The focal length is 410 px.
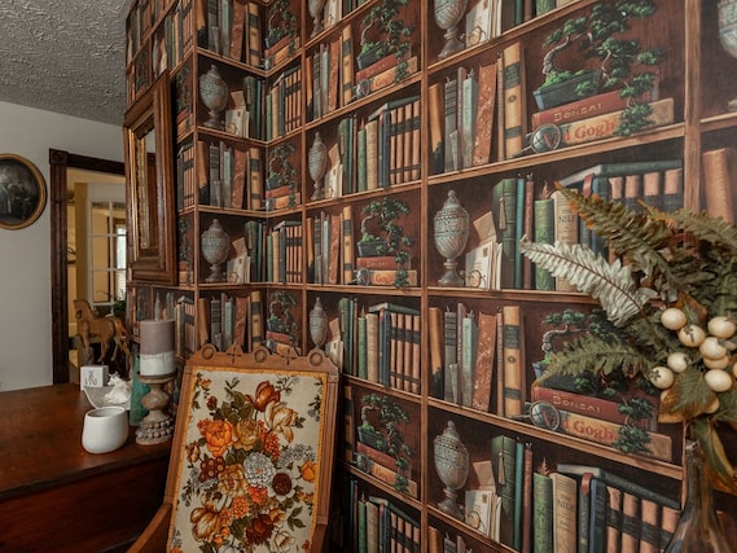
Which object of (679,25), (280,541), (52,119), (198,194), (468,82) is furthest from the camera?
(52,119)

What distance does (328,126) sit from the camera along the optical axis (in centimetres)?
152

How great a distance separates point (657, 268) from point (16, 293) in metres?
4.38

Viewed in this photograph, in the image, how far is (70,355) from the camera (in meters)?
4.11

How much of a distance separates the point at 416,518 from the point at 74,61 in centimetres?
329

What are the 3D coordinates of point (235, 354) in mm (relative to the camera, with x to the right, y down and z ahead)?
(-477, 279, 1507)

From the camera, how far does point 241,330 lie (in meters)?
1.81

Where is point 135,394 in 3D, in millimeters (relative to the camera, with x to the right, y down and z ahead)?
(-962, 487, 1753)

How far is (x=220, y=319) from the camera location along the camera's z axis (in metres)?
1.76

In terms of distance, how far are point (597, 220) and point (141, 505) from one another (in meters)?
1.72

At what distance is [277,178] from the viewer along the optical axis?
1788mm

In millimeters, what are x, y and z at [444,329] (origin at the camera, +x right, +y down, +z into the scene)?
(210, 145, 1125)

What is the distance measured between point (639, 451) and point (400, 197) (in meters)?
0.86

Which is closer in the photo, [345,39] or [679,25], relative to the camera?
[679,25]

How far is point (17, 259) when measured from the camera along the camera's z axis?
349 cm

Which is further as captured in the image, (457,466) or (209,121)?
(209,121)

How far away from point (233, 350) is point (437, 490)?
834mm

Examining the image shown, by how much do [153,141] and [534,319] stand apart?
73.1 inches

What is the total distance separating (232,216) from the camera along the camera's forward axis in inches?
70.5

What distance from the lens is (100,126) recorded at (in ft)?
12.6

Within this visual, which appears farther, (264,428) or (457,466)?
(264,428)

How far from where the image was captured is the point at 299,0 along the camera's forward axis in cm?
165

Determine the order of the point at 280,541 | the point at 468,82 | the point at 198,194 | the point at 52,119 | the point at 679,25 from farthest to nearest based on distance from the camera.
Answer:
the point at 52,119, the point at 198,194, the point at 280,541, the point at 468,82, the point at 679,25
